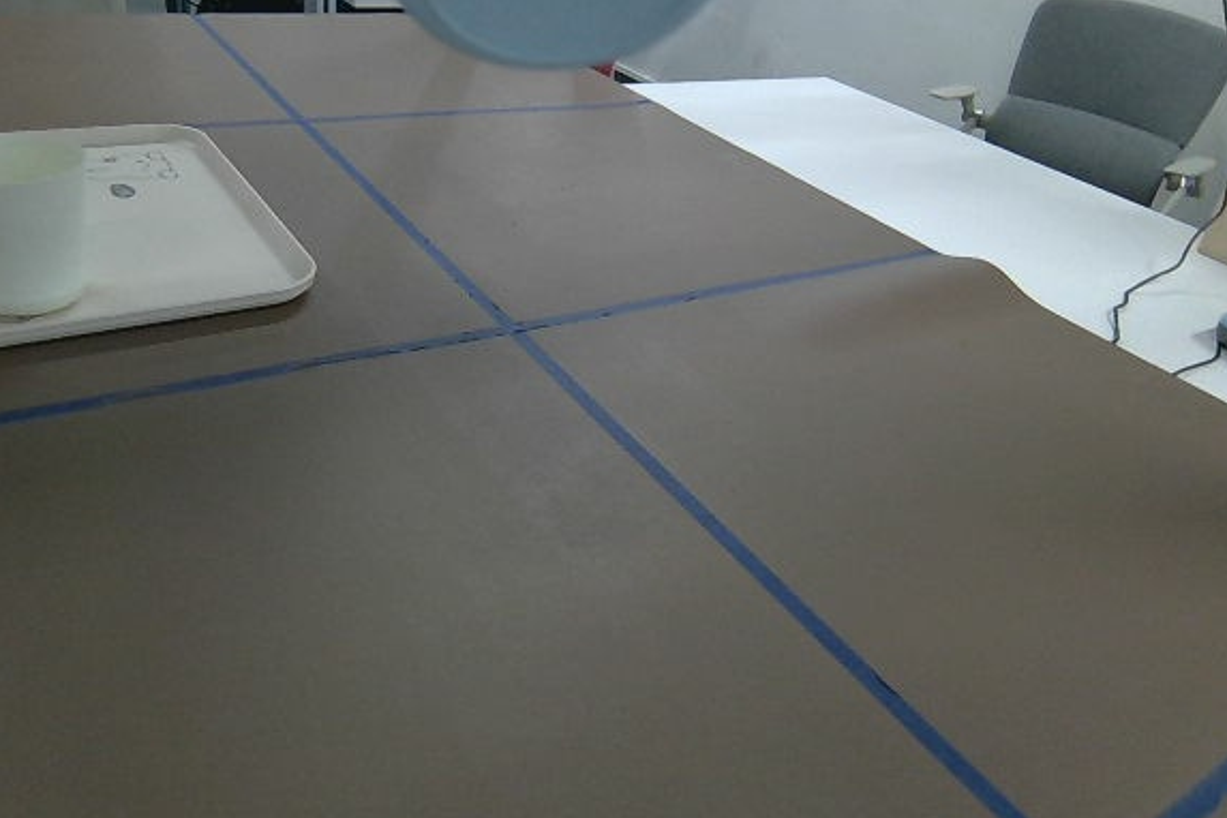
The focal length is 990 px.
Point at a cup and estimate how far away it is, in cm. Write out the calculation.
Pixel: (11, 189)
Endpoints: (6, 135), (6, 315)
Apparent span = 315 - 135 = 180 px
Physical span: about 9.8 cm
Depth = focal length * physical span / apparent span = 990 * 9.8 / 180 = 53.9 cm
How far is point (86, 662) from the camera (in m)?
0.356
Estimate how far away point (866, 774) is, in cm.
35.6
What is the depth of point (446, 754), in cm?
34.2
